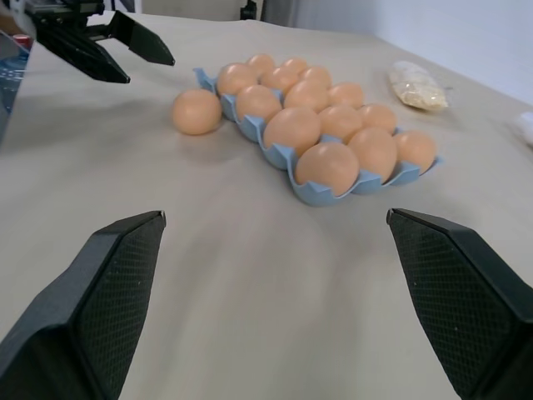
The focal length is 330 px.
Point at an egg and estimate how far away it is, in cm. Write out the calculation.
Position in the image: (328, 164)
Endpoints: (301, 158), (357, 175)
Apparent span = sqrt((357 - 301)^2 + (175 - 158)^2) = 59 px
True span ≈ 4.0 cm
Distance = focal length * true span / apparent span = 330 * 4.0 / 59 = 22.4 cm
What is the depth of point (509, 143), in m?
0.41
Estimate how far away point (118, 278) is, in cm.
6.9
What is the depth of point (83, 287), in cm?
6.0
